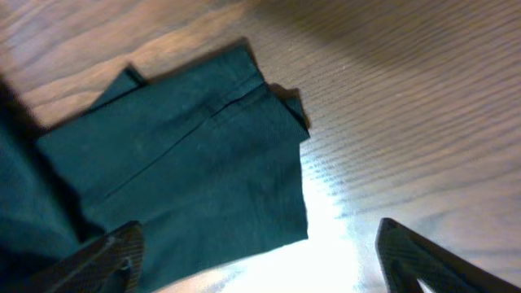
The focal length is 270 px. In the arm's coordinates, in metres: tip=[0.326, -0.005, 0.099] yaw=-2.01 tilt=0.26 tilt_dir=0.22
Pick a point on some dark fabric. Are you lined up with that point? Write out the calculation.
Dark fabric: at (176, 159)
Spot straight below the gripper: (281, 159)
Error right in the picture: about -0.084 m
Error up in the picture: about -0.004 m
Picture right, in the arm's axes = (cos(yaw), sin(yaw)) = (cos(-2.01), sin(-2.01)) = (-0.425, -0.905)
Picture up, in the arm's axes = (-sin(yaw), cos(yaw)) = (0.905, -0.425)
Move = error right * picture right + error up * picture up = -0.084 * (-0.425, -0.905) + (-0.004) * (0.905, -0.425) = (0.032, 0.078) m
Target = tip + move = (0.326, -0.005) + (0.032, 0.078) = (0.358, 0.073) m
Length of the move = sqrt(0.032^2 + 0.078^2) = 0.084 m
Lined up (within 0.02 m)? 0.084 >= 0.02, so no
